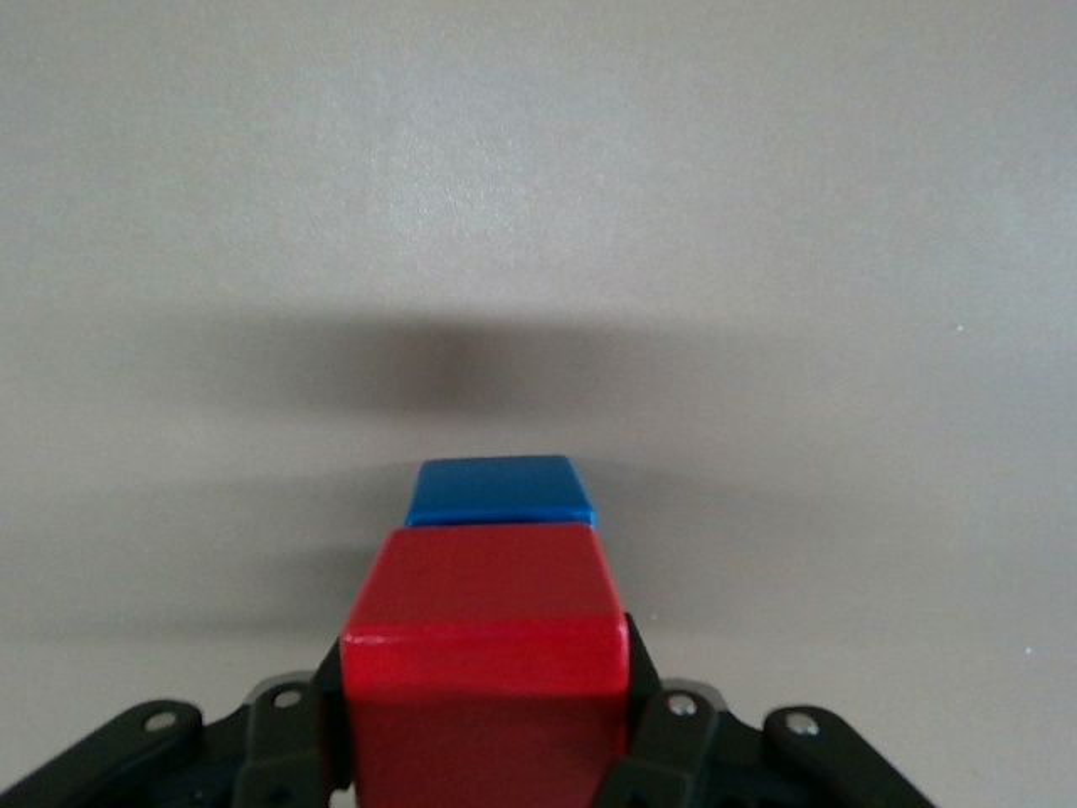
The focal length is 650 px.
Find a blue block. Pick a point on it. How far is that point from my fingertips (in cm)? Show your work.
Where the fingertips would meet: pixel (499, 643), depth ≈ 16.4 cm
Blue block: pixel (468, 489), depth ≈ 18.5 cm
Forward = object depth - fingertip depth = 18.5 - 16.4 = 2.1 cm
Right of the fingertips ≈ -1.0 cm
Down from the fingertips ≈ -3.6 cm
Straight-line distance = √(forward² + right² + down²) = √(2.1² + (-1.0)² + (-3.6)²) = 4.3 cm
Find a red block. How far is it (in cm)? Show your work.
Position in the image: (483, 640)
Edges: (344, 665), (626, 665)
Size in pixels = 626 - 344 = 282 px
True size ≈ 5.2 cm
Depth = focal length × true size / size in pixels = 650 × 5.2 / 282 = 12.0 cm
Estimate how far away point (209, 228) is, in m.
0.190
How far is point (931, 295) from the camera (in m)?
0.215
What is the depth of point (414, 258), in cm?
19.8
